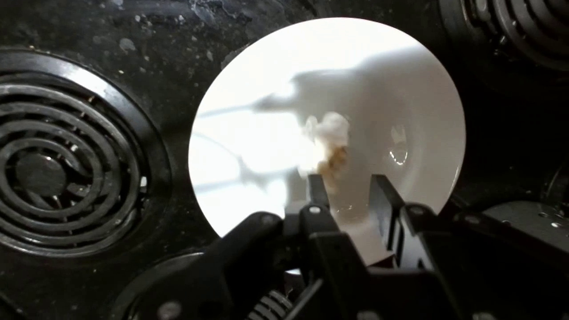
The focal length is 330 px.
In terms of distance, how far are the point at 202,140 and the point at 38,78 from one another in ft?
0.395

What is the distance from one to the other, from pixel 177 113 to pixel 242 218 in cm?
10.1

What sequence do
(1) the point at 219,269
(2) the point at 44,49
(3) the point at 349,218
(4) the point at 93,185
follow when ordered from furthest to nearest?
(3) the point at 349,218
(4) the point at 93,185
(2) the point at 44,49
(1) the point at 219,269

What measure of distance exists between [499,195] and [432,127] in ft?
0.371

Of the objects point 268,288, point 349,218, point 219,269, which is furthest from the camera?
point 349,218

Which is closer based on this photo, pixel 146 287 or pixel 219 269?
pixel 219 269

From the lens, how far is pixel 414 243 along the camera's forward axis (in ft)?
0.357

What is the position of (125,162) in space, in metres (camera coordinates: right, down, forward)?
(-0.127, 0.001, 0.257)

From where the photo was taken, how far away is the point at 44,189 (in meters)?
0.258

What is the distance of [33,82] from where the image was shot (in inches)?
8.96

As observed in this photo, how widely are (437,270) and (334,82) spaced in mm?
186

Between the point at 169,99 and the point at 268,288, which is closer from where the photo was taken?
the point at 268,288

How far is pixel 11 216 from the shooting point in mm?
264

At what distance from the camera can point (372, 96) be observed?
25.8 centimetres

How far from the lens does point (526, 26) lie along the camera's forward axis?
9.62 inches

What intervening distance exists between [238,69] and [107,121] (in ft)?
0.347

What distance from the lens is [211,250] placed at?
0.337 ft

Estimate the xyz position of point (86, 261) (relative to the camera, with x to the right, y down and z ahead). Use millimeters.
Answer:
(-182, 91, 297)

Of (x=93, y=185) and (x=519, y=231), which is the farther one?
(x=93, y=185)

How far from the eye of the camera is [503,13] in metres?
0.241

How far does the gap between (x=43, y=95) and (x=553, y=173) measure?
0.432 metres

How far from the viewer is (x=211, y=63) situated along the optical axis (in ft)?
0.792

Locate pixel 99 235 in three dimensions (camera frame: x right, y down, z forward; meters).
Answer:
(-0.161, 0.064, 0.280)
